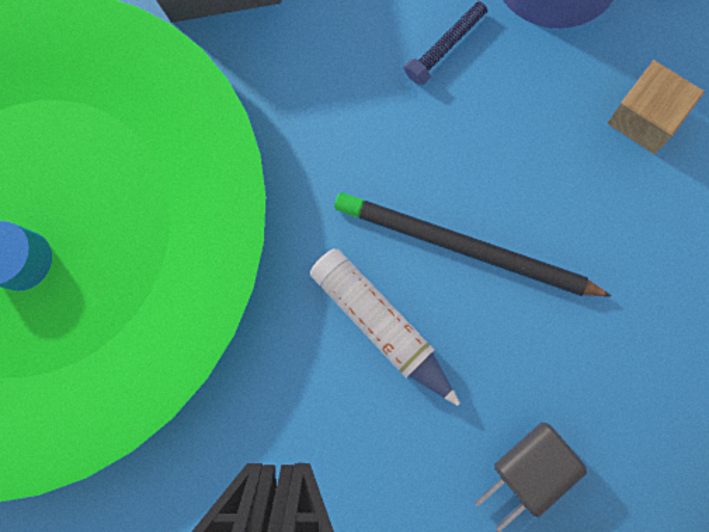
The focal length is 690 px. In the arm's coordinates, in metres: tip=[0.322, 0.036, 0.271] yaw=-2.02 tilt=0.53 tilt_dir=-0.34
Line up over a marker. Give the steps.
Marker: pixel (381, 322)
Going straight down, the gripper lands at: (368, 428)
Error right in the image ≈ 0.007 m
Error up in the image ≈ 0.046 m
Image right, in the arm's axes = (cos(yaw), sin(yaw)) = (cos(-2.02), sin(-2.02)) = (-0.434, -0.901)
Image up, in the arm's axes = (-sin(yaw), cos(yaw)) = (0.901, -0.434)
Move = error right · image right + error up · image up = 0.007 · (-0.434, -0.901) + 0.046 · (0.901, -0.434) = (0.038, -0.026) m
Target = tip + move = (0.322, 0.036) + (0.038, -0.026) = (0.360, 0.010) m
Length of the move = √(0.038² + (-0.026)²) = 0.046 m
Lined up before moving (within 0.02 m)? 0.046 ≥ 0.02, so no
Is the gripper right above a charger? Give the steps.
Charger: pixel (537, 472)
Going straight down, the gripper lands at: (368, 428)
Error right in the image ≈ 0.070 m
Error up in the image ≈ -0.016 m
Image right, in the arm's axes = (cos(yaw), sin(yaw)) = (cos(-2.02), sin(-2.02)) = (-0.434, -0.901)
Image up, in the arm's axes = (-sin(yaw), cos(yaw)) = (0.901, -0.434)
Move = error right · image right + error up · image up = 0.070 · (-0.434, -0.901) + (-0.016) · (0.901, -0.434) = (-0.045, -0.056) m
Target = tip + move = (0.322, 0.036) + (-0.045, -0.056) = (0.277, -0.020) m
Length of the move = √((-0.045)² + (-0.056)²) = 0.072 m
Lined up (within 0.02 m)? 0.072 ≥ 0.02, so no
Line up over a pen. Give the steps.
Pen: pixel (468, 246)
Going straight down, the gripper lands at: (368, 428)
Error right in the image ≈ 0.047 m
Error up in the image ≈ 0.080 m
Image right, in the arm's axes = (cos(yaw), sin(yaw)) = (cos(-2.02), sin(-2.02)) = (-0.434, -0.901)
Image up, in the arm's axes = (-sin(yaw), cos(yaw)) = (0.901, -0.434)
Move = error right · image right + error up · image up = 0.047 · (-0.434, -0.901) + 0.080 · (0.901, -0.434) = (0.052, -0.077) m
Target = tip + move = (0.322, 0.036) + (0.052, -0.077) = (0.374, -0.041) m
Length of the move = √(0.052² + (-0.077)²) = 0.093 m
Lined up before moving (within 0.02 m)? 0.093 ≥ 0.02, so no
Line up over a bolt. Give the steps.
Bolt: pixel (444, 44)
Going straight down, the gripper lands at: (368, 428)
Error right in the image ≈ 0.040 m
Error up in the image ≈ 0.182 m
Image right, in the arm's axes = (cos(yaw), sin(yaw)) = (cos(-2.02), sin(-2.02)) = (-0.434, -0.901)
Image up, in the arm's axes = (-sin(yaw), cos(yaw)) = (0.901, -0.434)
Move = error right · image right + error up · image up = 0.040 · (-0.434, -0.901) + 0.182 · (0.901, -0.434) = (0.147, -0.115) m
Target = tip + move = (0.322, 0.036) + (0.147, -0.115) = (0.469, -0.079) m
Length of the move = √(0.147² + (-0.115)²) = 0.187 m
Lined up before moving (within 0.02 m)? 0.187 ≥ 0.02, so no
